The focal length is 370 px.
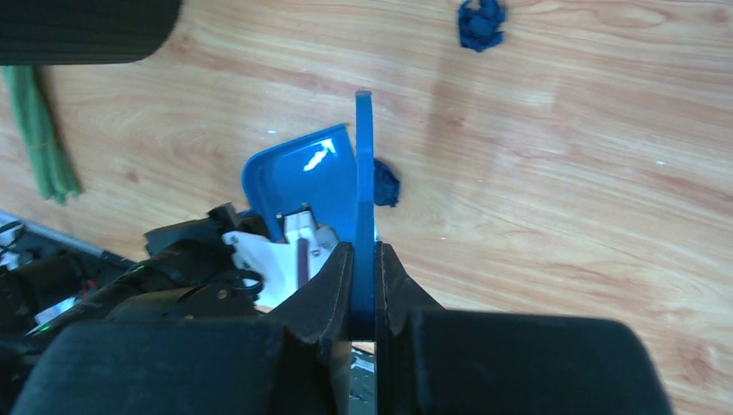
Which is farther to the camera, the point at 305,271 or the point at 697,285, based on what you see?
the point at 697,285

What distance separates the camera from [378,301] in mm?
89

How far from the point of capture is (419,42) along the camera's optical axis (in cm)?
30.5

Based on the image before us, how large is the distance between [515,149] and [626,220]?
0.106 metres

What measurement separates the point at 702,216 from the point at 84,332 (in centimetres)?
38.1

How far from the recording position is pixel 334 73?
332mm

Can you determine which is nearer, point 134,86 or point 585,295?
point 585,295

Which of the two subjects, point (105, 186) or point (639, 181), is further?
point (105, 186)

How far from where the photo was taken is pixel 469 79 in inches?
11.90

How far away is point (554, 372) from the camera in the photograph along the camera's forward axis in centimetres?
3.0

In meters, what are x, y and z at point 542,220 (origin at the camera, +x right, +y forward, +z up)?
(0.155, 0.318, -0.012)

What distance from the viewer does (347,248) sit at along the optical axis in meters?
0.132

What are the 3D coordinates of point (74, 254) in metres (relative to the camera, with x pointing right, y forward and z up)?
(-0.387, 0.492, -0.066)

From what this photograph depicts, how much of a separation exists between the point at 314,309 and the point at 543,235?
0.293m

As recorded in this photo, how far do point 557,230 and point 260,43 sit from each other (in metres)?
0.315

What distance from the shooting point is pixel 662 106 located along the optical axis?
0.270 m

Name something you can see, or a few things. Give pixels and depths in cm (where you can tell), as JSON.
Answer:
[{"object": "blue hand brush", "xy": [364, 173]}, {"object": "dustpan", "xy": [302, 177], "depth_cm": 37.0}]

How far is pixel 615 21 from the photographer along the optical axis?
0.865 feet
